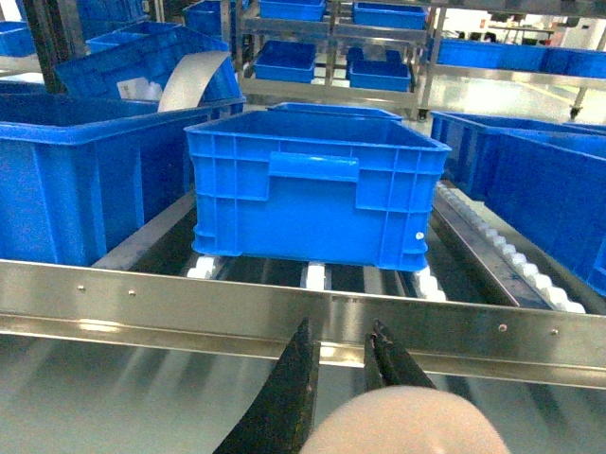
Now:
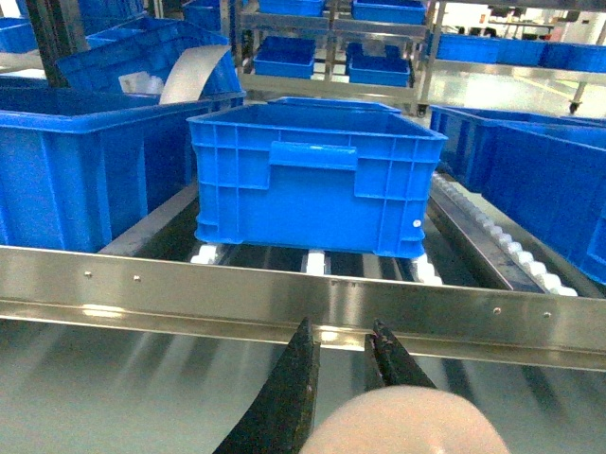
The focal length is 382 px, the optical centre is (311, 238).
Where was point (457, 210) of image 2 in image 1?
[460, 219]
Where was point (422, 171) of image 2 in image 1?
[426, 183]
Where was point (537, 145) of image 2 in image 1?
[541, 154]
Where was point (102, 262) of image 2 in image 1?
[96, 276]
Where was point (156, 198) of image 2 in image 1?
[153, 207]
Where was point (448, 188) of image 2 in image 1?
[449, 196]
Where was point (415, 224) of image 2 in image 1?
[417, 237]
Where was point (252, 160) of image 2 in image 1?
[251, 170]
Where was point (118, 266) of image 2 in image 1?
[113, 280]
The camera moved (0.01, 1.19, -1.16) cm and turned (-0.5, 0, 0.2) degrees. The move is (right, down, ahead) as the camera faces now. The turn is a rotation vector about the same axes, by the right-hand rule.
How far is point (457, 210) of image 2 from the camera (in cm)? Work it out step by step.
Same point in image 1: (460, 219)
Lens distortion: small
Without the rotation = (460, 219) rotated by (0.5, 0, -0.2) degrees = (460, 215)
Shift in y = 215 - 210 = 5 px, too small to triangulate
Estimated depth ≈ 68.5 cm
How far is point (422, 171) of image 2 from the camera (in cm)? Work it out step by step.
Same point in image 1: (426, 183)
Lens distortion: small
Without the rotation = (426, 183) rotated by (0.5, 0, -0.2) degrees = (426, 179)
Shift in y = 179 - 171 = 8 px, too small to triangulate
Estimated depth ≈ 46.1 cm
